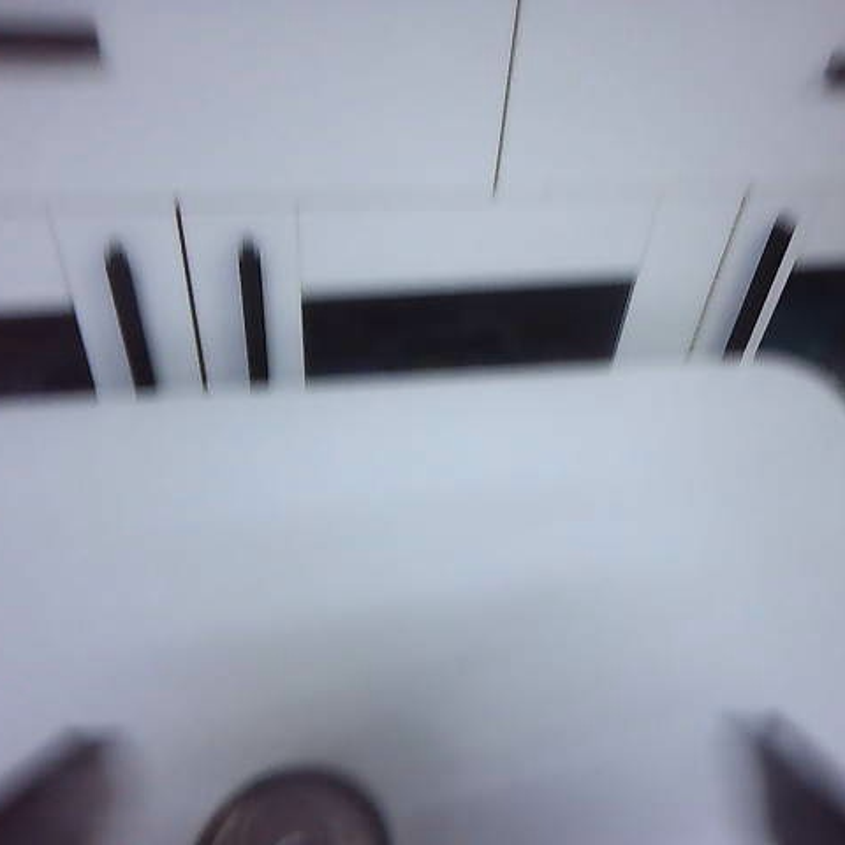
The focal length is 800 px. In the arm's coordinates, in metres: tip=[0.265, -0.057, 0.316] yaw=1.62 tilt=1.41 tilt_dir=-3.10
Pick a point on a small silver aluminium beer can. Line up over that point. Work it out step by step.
Small silver aluminium beer can: at (293, 815)
Spot straight below the gripper: below the image
Gap right in the image ≈ -0.033 m
Gap up in the image ≈ 0.059 m
Image right, in the arm's axes = (cos(yaw), sin(yaw)) = (cos(1.62), sin(1.62)) = (-0.049, 0.999)
Image up, in the arm's axes = (-sin(yaw), cos(yaw)) = (-0.999, -0.049)
Move = gap right * image right + gap up * image up = -0.033 * (-0.049, 0.999) + 0.059 * (-0.999, -0.049) = (-0.057, -0.036) m
New position = tip + move = (0.265, -0.057) + (-0.057, -0.036) = (0.208, -0.093) m
Distance to move = sqrt((-0.057)^2 + (-0.036)^2) = 0.067 m
Lined up before moving (within 0.02 m)? 0.067 >= 0.02, so no
